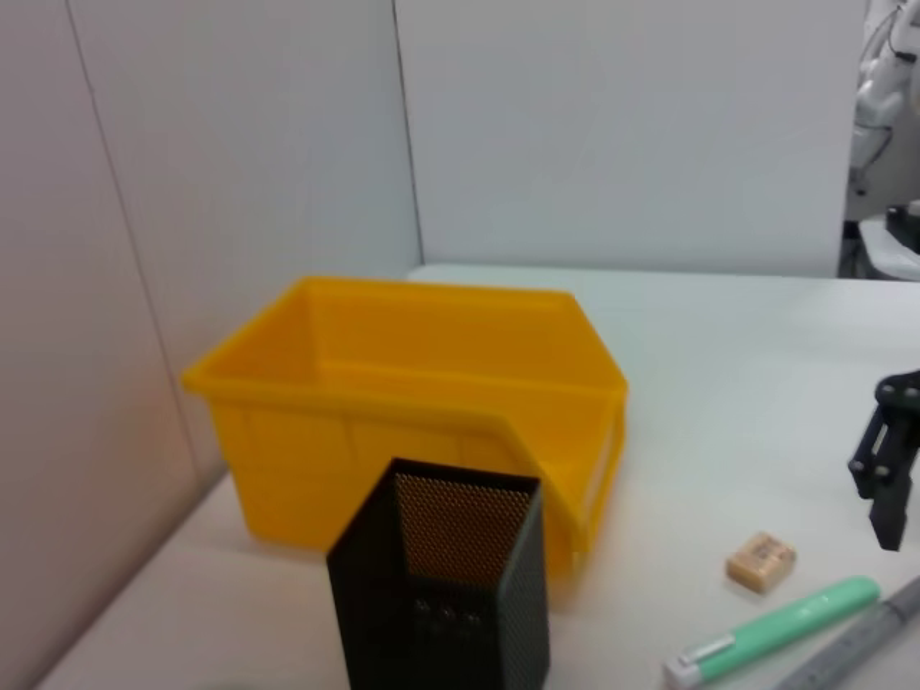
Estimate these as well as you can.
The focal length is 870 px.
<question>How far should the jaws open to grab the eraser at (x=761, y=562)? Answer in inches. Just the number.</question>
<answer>1.3</answer>
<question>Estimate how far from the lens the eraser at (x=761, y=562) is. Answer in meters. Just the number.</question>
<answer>0.458</answer>
